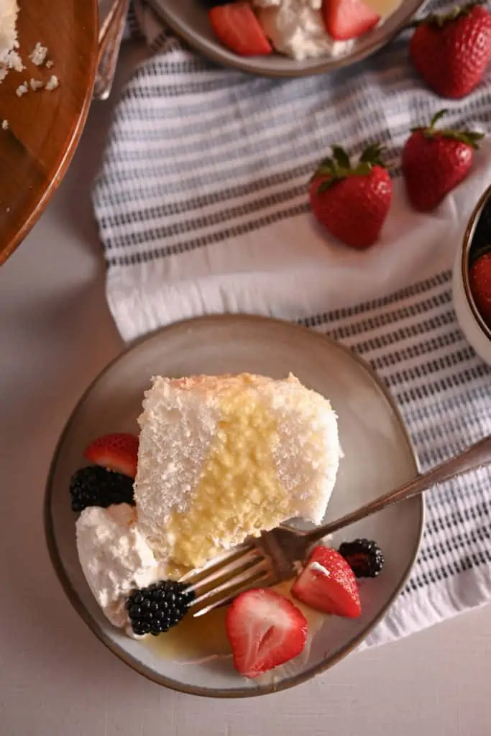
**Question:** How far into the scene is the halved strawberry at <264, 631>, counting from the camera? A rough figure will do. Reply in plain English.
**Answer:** The z-distance from the camera to the halved strawberry at <264, 631> is 0.48 m.

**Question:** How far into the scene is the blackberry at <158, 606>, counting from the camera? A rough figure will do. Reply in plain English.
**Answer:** The z-distance from the camera to the blackberry at <158, 606> is 0.47 m.

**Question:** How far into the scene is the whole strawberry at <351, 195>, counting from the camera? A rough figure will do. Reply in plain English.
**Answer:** The z-distance from the camera to the whole strawberry at <351, 195> is 0.52 m.

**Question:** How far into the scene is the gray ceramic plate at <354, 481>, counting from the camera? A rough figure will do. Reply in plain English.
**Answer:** The z-distance from the camera to the gray ceramic plate at <354, 481> is 0.51 m.

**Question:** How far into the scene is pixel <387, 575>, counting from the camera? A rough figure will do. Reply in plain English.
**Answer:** The z-distance from the camera to pixel <387, 575> is 0.50 m.

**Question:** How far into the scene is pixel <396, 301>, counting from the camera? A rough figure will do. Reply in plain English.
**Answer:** The z-distance from the camera to pixel <396, 301> is 0.54 m.

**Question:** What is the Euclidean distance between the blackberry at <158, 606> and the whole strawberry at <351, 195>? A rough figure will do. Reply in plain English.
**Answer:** The estimated distance from the whole strawberry at <351, 195> to the blackberry at <158, 606> is 0.21 m.

